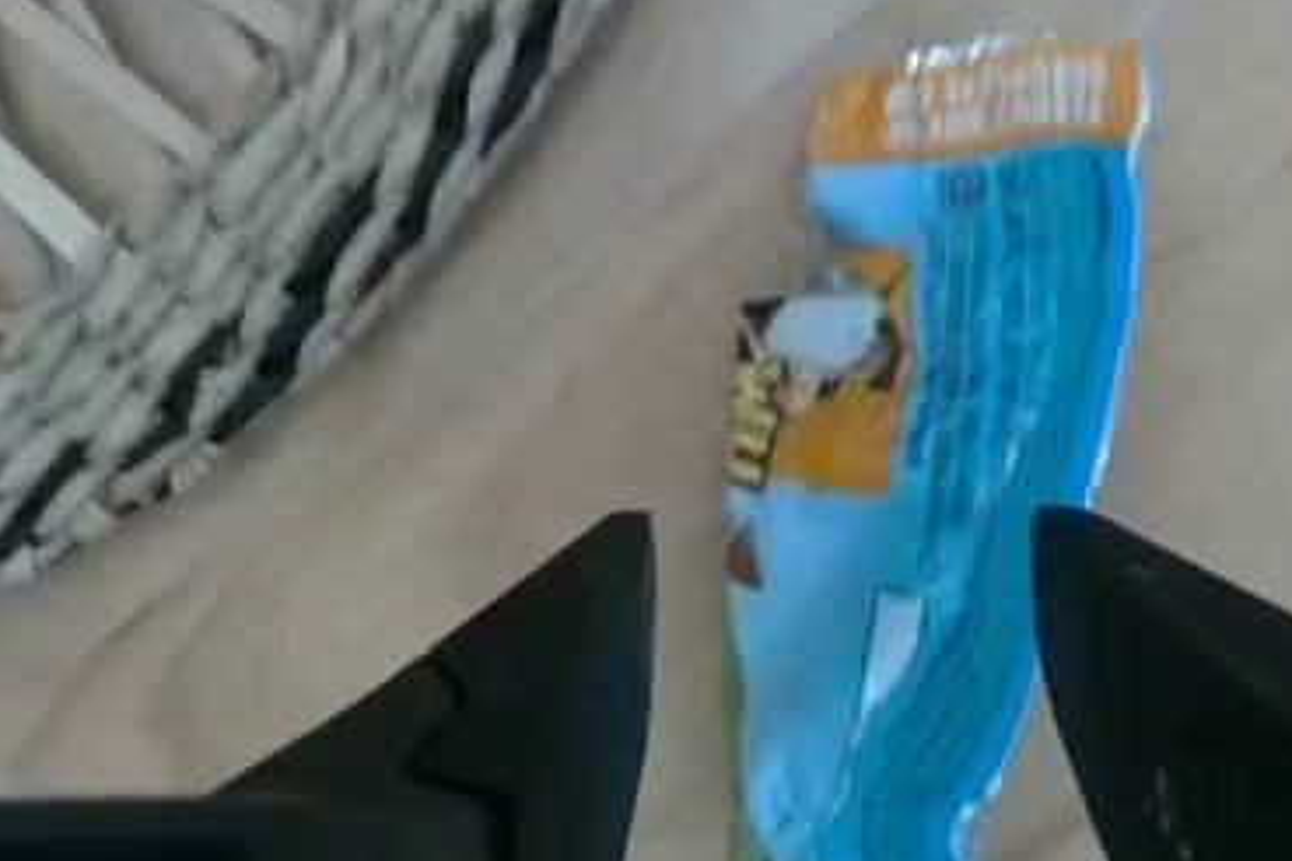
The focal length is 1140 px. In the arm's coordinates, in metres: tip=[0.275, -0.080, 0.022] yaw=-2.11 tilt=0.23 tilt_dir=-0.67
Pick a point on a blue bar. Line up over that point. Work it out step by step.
Blue bar: at (943, 404)
Going straight down, the gripper lands at: (814, 491)
Error right in the picture ≈ 0.014 m
Error up in the picture ≈ 0.010 m
Picture right, in the arm's axes = (cos(yaw), sin(yaw)) = (cos(-2.11), sin(-2.11)) = (-0.513, -0.858)
Picture up, in the arm's axes = (-sin(yaw), cos(yaw)) = (0.858, -0.513)
Move = error right · picture right + error up · picture up = 0.014 · (-0.513, -0.858) + 0.010 · (0.858, -0.513) = (0.001, -0.017) m
New position = tip + move = (0.275, -0.080) + (0.001, -0.017) = (0.276, -0.097) m
Length of the move = √(0.001² + (-0.017)²) = 0.017 m
Lined up before the move (within 0.02 m)? 0.017 < 0.02, so yes
